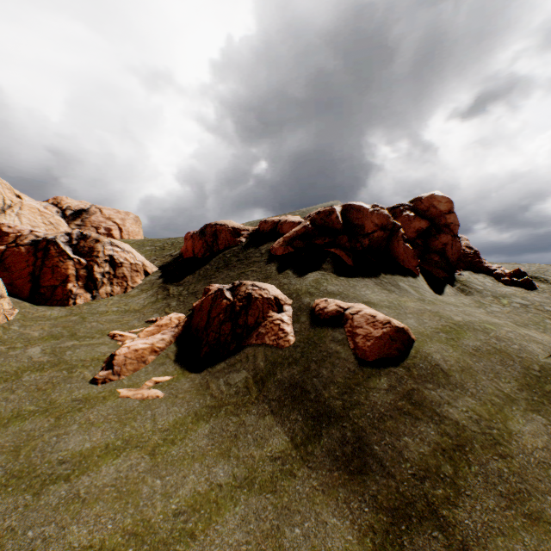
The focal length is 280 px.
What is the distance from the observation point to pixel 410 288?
61.9ft

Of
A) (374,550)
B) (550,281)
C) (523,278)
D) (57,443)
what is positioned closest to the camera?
(374,550)

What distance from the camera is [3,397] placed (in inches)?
442

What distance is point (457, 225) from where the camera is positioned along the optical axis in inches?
1090

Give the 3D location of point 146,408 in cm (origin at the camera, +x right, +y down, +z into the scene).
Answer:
(-523, 541, 1120)

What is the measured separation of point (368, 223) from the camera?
21.1m

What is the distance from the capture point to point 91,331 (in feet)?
55.5

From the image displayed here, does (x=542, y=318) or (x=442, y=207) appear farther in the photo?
(x=442, y=207)

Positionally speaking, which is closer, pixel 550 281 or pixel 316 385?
pixel 316 385

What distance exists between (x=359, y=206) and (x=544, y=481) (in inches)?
721

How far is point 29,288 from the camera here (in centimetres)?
1988

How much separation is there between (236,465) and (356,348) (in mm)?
6352

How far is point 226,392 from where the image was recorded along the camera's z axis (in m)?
11.7

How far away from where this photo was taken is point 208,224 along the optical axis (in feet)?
92.4

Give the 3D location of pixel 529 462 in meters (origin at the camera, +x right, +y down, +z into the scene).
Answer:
(7.45, 5.48, 8.06)

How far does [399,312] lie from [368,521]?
31.4 feet

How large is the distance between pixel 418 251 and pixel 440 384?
19648 millimetres

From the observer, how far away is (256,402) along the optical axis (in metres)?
11.0

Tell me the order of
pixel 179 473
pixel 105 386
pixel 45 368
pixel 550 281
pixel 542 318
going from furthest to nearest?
pixel 550 281 → pixel 542 318 → pixel 45 368 → pixel 105 386 → pixel 179 473

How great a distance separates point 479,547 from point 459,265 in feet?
88.0

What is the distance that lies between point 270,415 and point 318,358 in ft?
10.1

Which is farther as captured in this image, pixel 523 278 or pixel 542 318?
pixel 523 278

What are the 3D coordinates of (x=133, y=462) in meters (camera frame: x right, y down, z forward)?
(-4.61, 6.05, 8.91)
